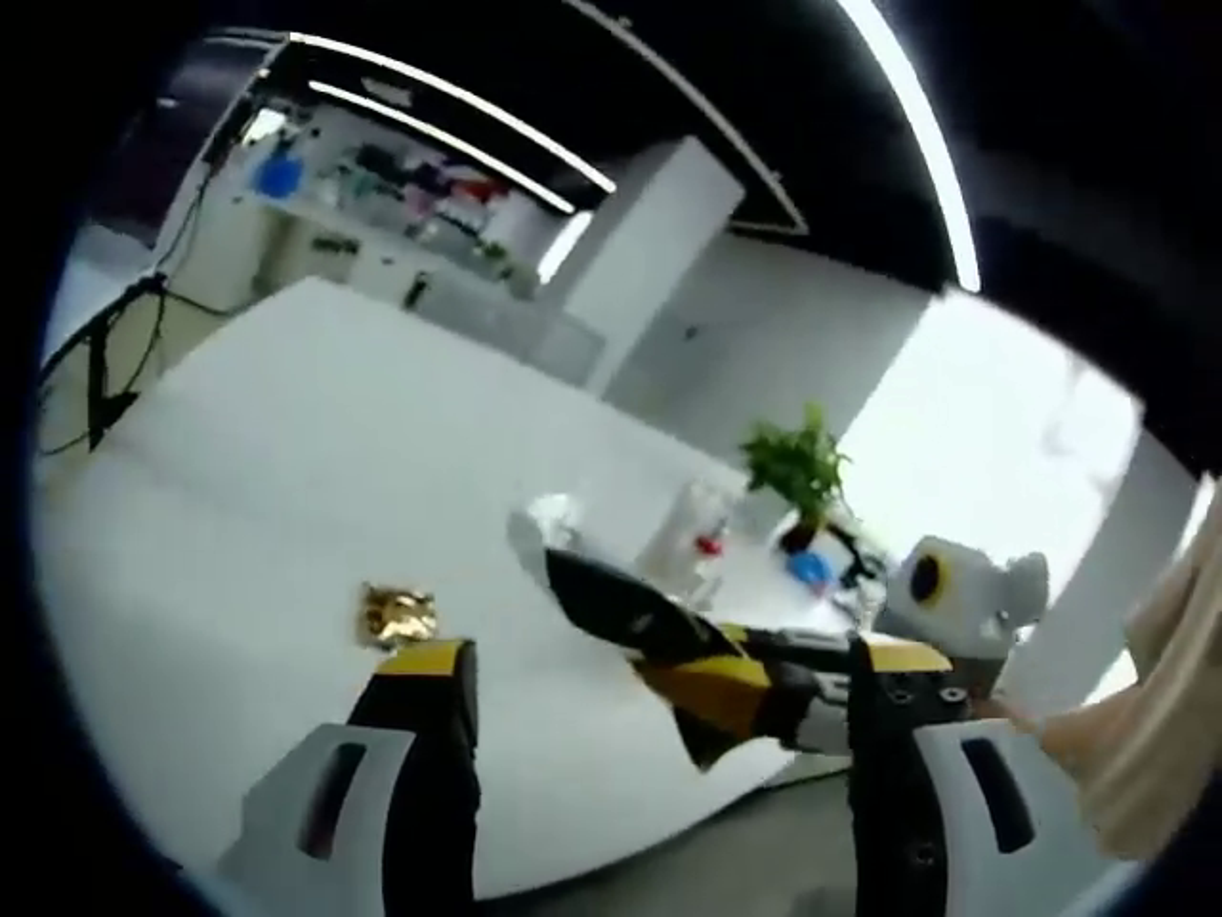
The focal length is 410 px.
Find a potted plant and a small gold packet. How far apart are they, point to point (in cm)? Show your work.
Potted plant: pixel (795, 463), depth ~ 109.3 cm
Small gold packet: pixel (396, 616), depth ~ 25.1 cm
Difference in the image plane ~ 61.5 cm
Depth difference = 109.3 - 25.1 = 84.2 cm
Distance = sqrt(difference in the image plane**2 + depth difference**2) = sqrt(61.5**2 + 84.2**2) = 104.3 cm
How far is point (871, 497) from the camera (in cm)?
219.7
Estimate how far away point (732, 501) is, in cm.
130.0
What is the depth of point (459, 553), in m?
0.365
